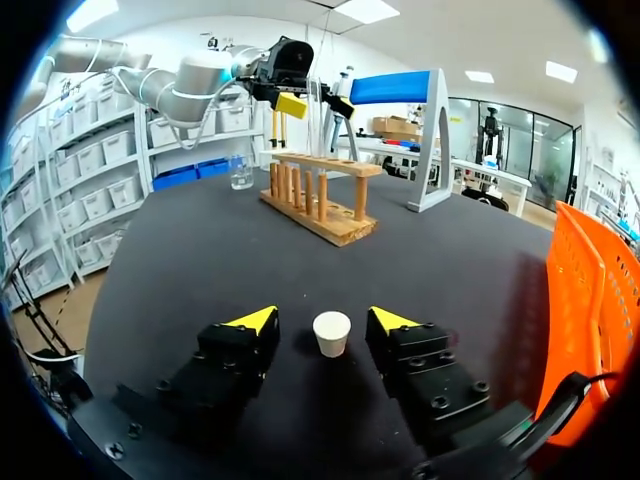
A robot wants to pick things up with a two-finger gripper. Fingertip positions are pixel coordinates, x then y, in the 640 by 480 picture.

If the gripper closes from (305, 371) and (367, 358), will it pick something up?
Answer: No

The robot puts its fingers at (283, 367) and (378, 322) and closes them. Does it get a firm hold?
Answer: Yes

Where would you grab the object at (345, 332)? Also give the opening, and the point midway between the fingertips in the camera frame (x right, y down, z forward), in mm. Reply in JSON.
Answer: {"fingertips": [[297, 341], [364, 338]], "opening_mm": 42, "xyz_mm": [4, 66, 118]}

